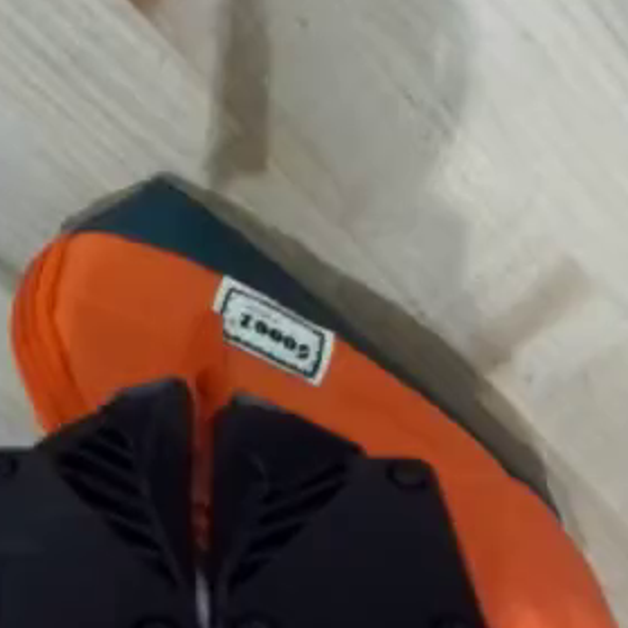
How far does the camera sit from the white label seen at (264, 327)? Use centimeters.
It's about 23.2 centimeters away.
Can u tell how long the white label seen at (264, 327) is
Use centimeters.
Around 3.6 centimeters, longest side.
